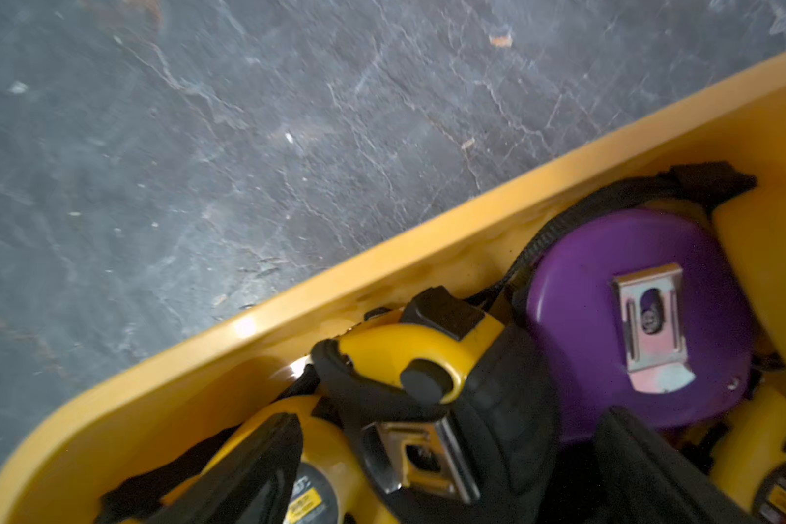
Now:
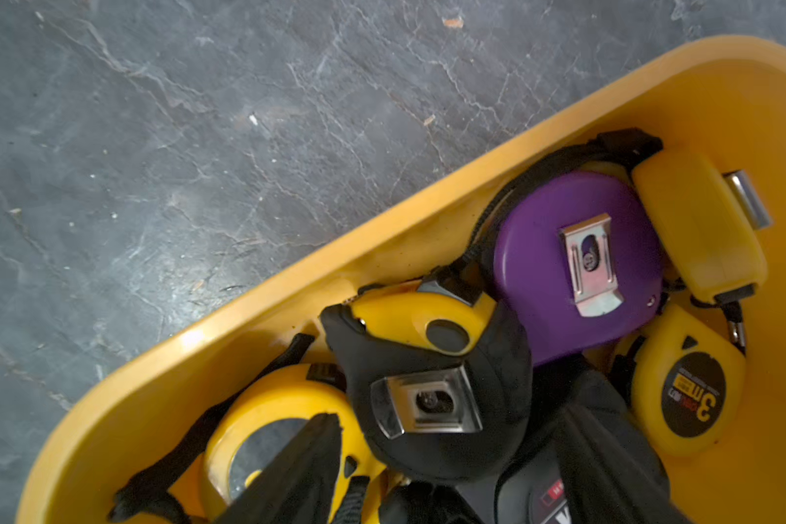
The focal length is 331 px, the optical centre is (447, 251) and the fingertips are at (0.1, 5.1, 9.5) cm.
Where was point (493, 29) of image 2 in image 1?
[546, 47]
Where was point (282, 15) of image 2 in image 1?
[327, 36]
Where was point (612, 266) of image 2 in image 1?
[681, 331]
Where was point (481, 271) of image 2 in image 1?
[514, 317]
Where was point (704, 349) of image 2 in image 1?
out of view
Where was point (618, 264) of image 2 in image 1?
[690, 330]
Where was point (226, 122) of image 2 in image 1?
[264, 139]
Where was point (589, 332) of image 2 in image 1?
[644, 412]
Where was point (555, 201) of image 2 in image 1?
[608, 241]
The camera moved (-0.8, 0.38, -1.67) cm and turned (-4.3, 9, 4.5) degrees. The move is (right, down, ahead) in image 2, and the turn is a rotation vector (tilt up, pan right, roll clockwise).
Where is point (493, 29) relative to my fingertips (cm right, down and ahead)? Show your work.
In image 1: (546, 47)
Lens distortion: small, but non-square pixels can throw off triangulation
Depth ≈ 14.8 cm
Right of the camera ≈ 2.1 cm
Down from the camera ≈ -9.3 cm
Offset = (right, down, depth) − fingertips = (2.1, -9.3, 14.8) − (0.1, 5.1, 9.5) = (2.0, -14.4, 5.3) cm
Would closing now pinch that exact spot? no
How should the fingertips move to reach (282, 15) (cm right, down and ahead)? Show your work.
In image 1: (327, 36)
Lens distortion: small
Without the rotation = (327, 36) rotated by (4.3, -9, -4.5) degrees = (235, -7)
Shift in x = 235 − 282 = -47 px
Pixels from centre = 235 − 447 = -212 px
Depth = (focal length × move right − pixels from centre × move ahead) / shift = (331 × (-0.8) − (-212) × (-1.67)) / (-47) = (-264.8 − 354.04) / (-47) = -618.84 / (-47) = 13.2 cm
Right of the camera ≈ -6.6 cm
Down from the camera ≈ -8.8 cm
Offset = (right, down, depth) − fingertips = (-6.6, -8.8, 13.2) − (0.1, 5.1, 9.5) = (-6.7, -13.9, 3.7) cm
Would closing now pinch that exact spot? no
